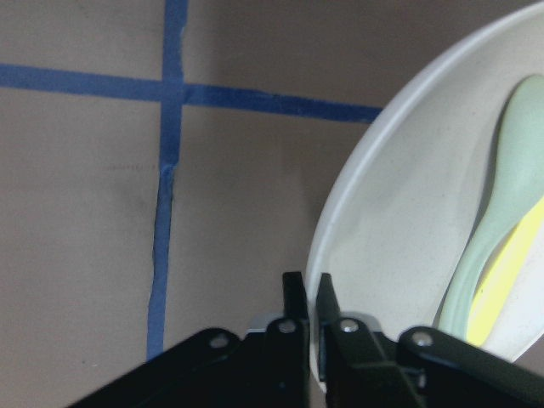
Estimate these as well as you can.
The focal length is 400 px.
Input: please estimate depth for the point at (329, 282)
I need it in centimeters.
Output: 14.4
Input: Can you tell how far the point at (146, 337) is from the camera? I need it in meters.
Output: 0.252
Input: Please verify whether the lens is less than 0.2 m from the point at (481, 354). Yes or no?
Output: yes
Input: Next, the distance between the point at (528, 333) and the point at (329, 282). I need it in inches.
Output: 6.5
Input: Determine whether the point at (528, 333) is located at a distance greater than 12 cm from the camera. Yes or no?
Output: yes
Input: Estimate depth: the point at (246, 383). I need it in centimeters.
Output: 8.6
